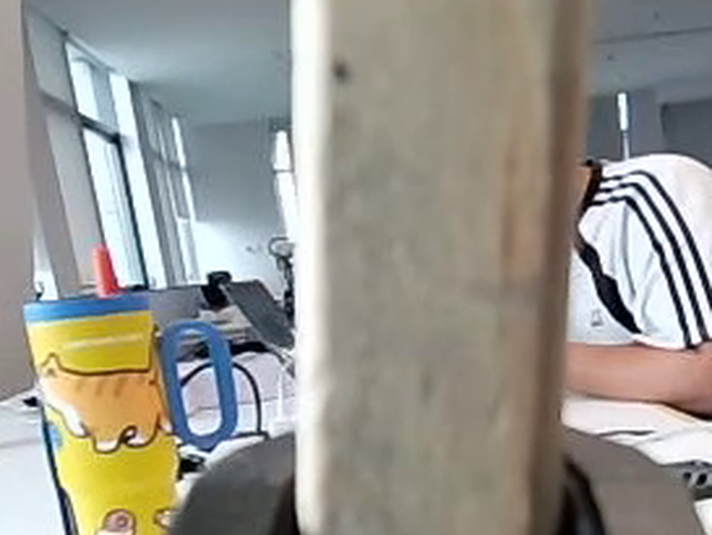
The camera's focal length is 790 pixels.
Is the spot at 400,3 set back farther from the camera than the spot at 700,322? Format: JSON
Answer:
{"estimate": false}
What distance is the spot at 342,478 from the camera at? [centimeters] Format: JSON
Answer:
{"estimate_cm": 6.5}
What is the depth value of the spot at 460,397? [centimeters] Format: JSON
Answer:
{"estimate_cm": 6.4}
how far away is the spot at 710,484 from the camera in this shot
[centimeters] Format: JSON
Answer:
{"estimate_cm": 57.5}
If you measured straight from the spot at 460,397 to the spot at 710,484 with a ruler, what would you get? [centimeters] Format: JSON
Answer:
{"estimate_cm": 59.5}
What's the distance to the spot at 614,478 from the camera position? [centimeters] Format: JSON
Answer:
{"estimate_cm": 7.0}
